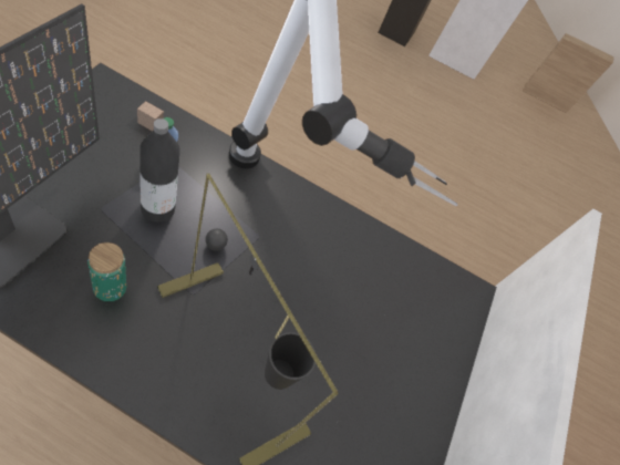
**Question:** Quick one: depth of the ball at (216, 239) (millimetres)?
**Answer:** approx. 1232mm

**Question:** Could you estimate how far the box at (148, 115) is from the camera (millimetres)?
**Answer:** approx. 1387mm

**Question:** Tell me the distance between the camera and the bottle at (158, 173). In millimetres, please.
**Answer:** approx. 1112mm

**Question:** closer one? the point at (197, 271) / the cup at (288, 361)
**Answer:** the cup at (288, 361)

**Question:** The point at (527, 267) is less than 2000mm from camera, true? Answer yes or no.
**Answer:** yes

**Question:** From the camera's viewpoint, is the point at (19, 60) closer in than the point at (104, 296)? Answer yes or no.
**Answer:** yes

**Question:** Does the gap between the lens and the point at (550, 463) exceed 400mm? Answer yes or no.
**Answer:** yes

**Question:** What's the camera depth reading for the point at (78, 260) (millimetres)?
**Answer:** approx. 1161mm

